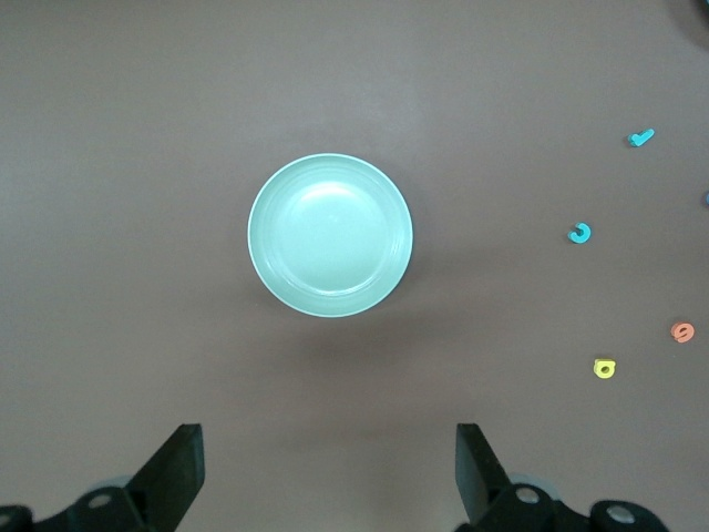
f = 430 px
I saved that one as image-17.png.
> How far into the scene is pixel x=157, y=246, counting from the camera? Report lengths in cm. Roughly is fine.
It's 54 centimetres away.
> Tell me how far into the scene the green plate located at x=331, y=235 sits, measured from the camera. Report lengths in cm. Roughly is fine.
The green plate located at x=331, y=235 sits about 53 centimetres away.
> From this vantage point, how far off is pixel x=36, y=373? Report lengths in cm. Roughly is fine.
Close to 58 centimetres.
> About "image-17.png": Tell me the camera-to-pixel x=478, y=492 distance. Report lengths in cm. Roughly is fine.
12 centimetres from the camera.
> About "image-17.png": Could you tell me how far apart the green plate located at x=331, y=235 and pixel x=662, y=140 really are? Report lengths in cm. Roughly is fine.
Best guess: 42 centimetres.
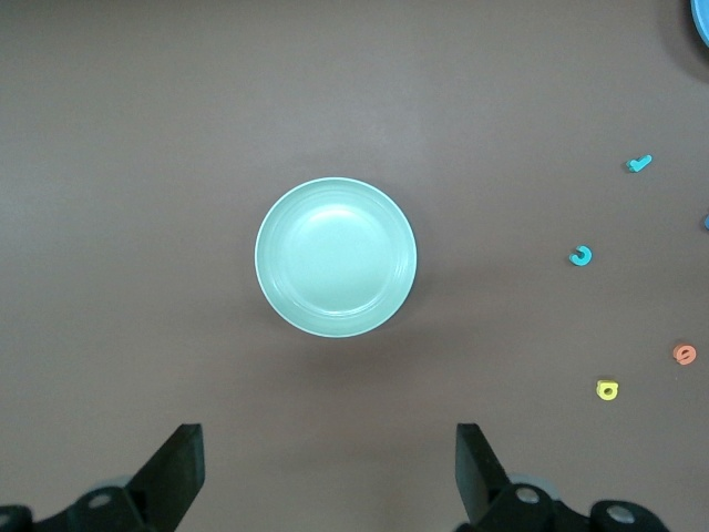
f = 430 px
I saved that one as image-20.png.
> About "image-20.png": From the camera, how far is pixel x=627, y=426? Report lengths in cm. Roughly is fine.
58 centimetres, roughly.
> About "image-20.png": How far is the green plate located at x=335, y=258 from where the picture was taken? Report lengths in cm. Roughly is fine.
The depth is 54 centimetres.
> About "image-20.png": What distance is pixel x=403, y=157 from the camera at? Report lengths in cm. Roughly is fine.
Maybe 53 centimetres.
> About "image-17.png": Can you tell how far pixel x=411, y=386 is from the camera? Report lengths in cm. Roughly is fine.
I'd say 58 centimetres.
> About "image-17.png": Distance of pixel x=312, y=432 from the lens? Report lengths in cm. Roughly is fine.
Somewhere near 59 centimetres.
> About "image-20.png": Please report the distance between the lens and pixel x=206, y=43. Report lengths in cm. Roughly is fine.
51 centimetres, roughly.
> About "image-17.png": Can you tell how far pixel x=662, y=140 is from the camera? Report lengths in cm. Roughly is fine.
Its depth is about 52 centimetres.
